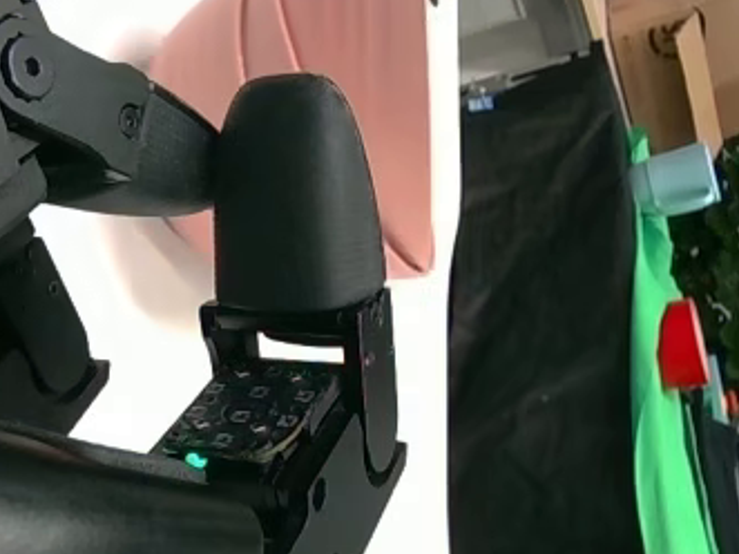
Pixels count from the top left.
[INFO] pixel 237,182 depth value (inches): 5
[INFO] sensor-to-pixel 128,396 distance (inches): 10
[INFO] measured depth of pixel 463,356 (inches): 36
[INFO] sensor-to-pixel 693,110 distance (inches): 77
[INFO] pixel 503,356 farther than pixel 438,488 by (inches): 14
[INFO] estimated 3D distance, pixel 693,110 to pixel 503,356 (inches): 49
